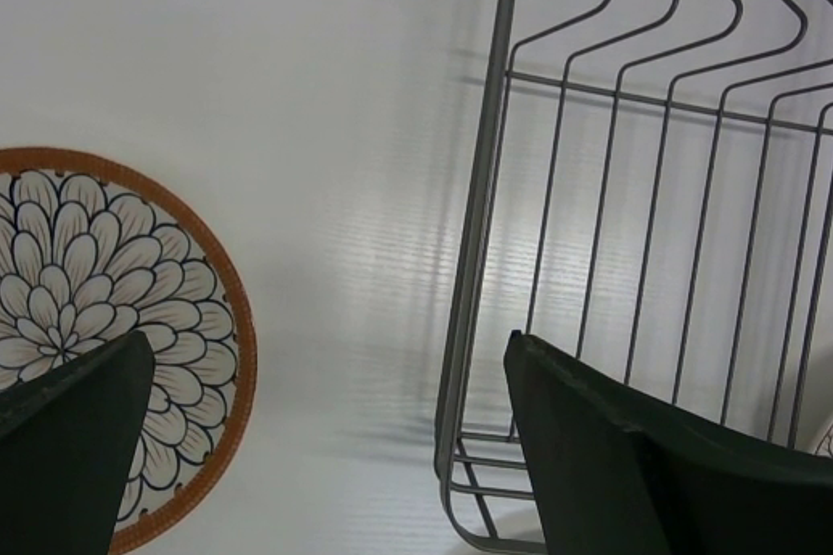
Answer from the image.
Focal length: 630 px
<question>Which side should the rack located at (727, 119) be moved toward, right or left in this photo, to come in line with the gripper?</question>
<answer>Left.</answer>
<question>Which way, left or right, should the rack located at (727, 119) be dragged across the image to reach the plate located at (13, 259)?</question>
<answer>Left.</answer>
<question>After a forward step of 6 inches, would the gripper's fingertips sit short of the rack located at (727, 119)? Yes or no?</question>
<answer>Yes.</answer>
<question>Which way does the plate located at (13, 259) have to go in the picture to reach the rack located at (727, 119)? Up or down?</question>
<answer>Up.</answer>
